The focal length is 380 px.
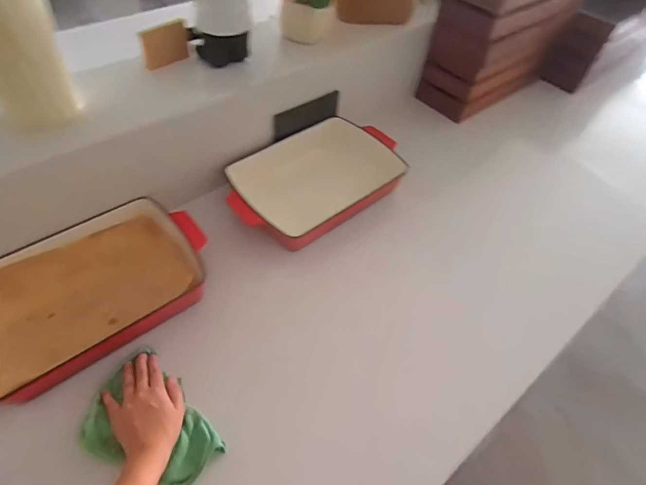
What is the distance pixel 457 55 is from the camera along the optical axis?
0.93 metres

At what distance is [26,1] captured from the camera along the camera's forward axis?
0.46 meters

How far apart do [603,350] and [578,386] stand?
0.21 metres

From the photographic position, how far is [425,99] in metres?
1.02

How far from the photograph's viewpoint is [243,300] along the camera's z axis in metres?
0.74

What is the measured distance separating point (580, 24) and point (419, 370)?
1087mm

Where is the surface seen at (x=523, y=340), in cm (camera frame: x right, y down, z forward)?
(34.8, 17.1, 67.7)

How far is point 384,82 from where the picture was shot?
3.195ft

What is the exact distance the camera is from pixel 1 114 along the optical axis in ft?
1.80

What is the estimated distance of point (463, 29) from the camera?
896mm

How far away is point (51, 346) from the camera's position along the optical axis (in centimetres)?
55.9

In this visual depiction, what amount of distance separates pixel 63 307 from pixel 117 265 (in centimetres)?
10.5

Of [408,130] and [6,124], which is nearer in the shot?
[6,124]

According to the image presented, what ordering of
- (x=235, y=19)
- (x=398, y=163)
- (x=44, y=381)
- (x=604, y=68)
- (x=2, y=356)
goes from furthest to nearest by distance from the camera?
(x=604, y=68) > (x=398, y=163) > (x=235, y=19) > (x=2, y=356) > (x=44, y=381)

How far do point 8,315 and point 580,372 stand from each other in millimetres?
2241

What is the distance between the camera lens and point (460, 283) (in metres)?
0.77

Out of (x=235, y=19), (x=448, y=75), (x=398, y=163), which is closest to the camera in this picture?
(x=235, y=19)

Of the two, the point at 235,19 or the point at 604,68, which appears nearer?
the point at 235,19

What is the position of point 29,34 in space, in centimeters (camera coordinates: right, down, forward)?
(-37.6, -26.6, 47.7)

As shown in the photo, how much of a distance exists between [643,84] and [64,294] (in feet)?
9.17

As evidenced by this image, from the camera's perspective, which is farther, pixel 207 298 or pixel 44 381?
pixel 207 298

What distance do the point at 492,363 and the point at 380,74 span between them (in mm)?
707

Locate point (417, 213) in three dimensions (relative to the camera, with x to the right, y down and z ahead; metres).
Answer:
(0.206, -0.064, 0.845)
